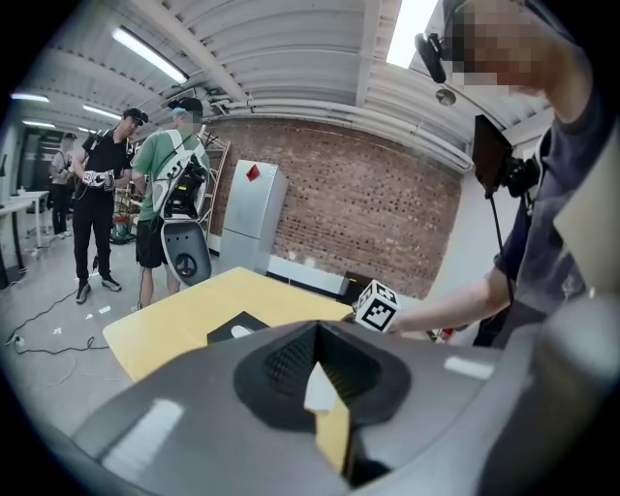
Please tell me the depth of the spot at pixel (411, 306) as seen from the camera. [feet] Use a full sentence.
The spot at pixel (411, 306) is at a depth of 6.7 feet.
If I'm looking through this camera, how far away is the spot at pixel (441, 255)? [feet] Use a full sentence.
The distance between the lens and the spot at pixel (441, 255) is 6.1 feet.
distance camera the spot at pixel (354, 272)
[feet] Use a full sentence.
Measured from the camera, the spot at pixel (354, 272) is 6.8 feet away.
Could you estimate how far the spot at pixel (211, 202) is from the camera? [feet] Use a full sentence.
Looking through the camera, the spot at pixel (211, 202) is about 7.0 feet away.
